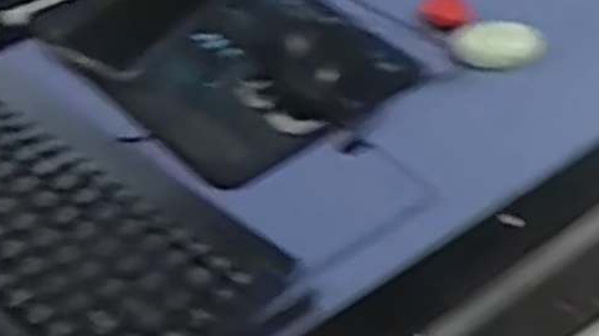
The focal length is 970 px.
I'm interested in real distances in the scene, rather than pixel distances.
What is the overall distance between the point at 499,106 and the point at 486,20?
4.83 inches

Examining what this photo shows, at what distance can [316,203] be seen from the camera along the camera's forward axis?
2.040 ft

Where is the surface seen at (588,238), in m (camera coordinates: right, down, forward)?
(0.182, 0.045, 0.622)

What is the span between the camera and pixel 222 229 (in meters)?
0.57

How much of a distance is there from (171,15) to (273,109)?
0.441ft

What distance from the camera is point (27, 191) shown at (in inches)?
22.81

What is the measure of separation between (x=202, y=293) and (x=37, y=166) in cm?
14.4

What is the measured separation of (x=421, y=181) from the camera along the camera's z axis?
25.92 inches

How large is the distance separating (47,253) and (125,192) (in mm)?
63

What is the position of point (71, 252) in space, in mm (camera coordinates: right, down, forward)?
(-131, 48, 548)

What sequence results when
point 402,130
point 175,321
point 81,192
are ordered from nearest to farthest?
point 175,321, point 81,192, point 402,130

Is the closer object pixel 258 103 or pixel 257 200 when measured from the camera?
pixel 257 200

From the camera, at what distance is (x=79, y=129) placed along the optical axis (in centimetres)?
61.8

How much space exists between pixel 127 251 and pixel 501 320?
0.724ft

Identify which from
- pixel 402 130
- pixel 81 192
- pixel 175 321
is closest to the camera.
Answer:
pixel 175 321

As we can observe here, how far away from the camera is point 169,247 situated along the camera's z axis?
1.829 ft

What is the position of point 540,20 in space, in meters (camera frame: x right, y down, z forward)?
(0.194, -0.119, 0.800)

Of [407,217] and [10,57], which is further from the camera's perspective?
[10,57]

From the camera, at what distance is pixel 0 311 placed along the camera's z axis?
51.9 cm

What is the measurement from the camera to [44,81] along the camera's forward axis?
659 mm

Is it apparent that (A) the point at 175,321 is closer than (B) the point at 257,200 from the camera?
Yes

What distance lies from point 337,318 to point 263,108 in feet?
0.63

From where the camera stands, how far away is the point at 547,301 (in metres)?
0.58
